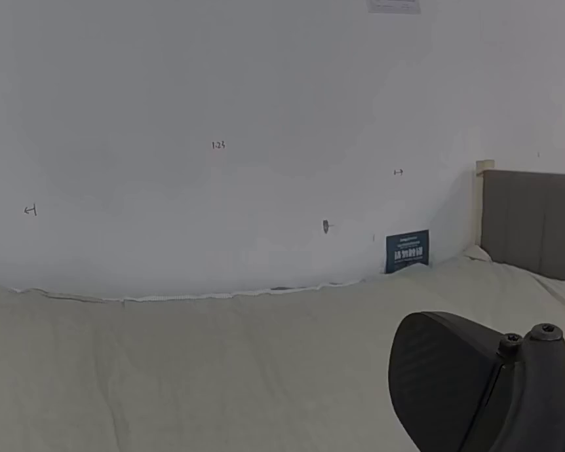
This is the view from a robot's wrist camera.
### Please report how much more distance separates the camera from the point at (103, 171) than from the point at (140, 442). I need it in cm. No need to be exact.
58

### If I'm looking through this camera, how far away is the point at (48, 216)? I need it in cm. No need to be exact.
107

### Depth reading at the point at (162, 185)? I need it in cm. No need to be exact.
112

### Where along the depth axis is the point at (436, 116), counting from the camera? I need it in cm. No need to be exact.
128

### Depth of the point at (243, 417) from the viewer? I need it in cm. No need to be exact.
59

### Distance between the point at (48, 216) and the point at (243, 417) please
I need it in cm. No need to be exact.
92

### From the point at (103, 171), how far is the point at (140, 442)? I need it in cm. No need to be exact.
85

